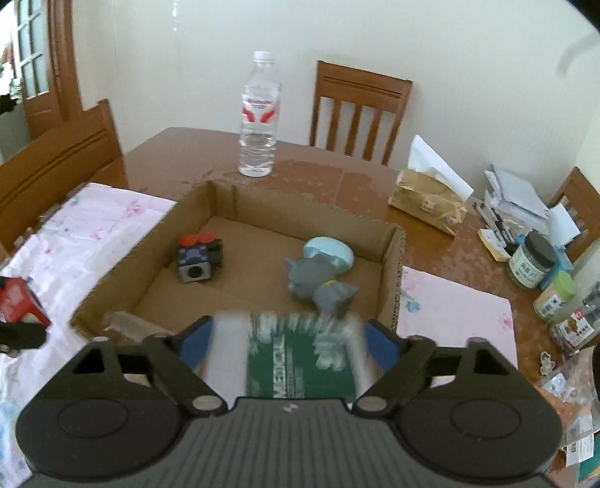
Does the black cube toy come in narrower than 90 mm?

yes

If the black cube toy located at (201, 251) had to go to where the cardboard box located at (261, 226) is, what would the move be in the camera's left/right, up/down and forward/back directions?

right: 56 mm, up: 36 mm and forward: 84 mm

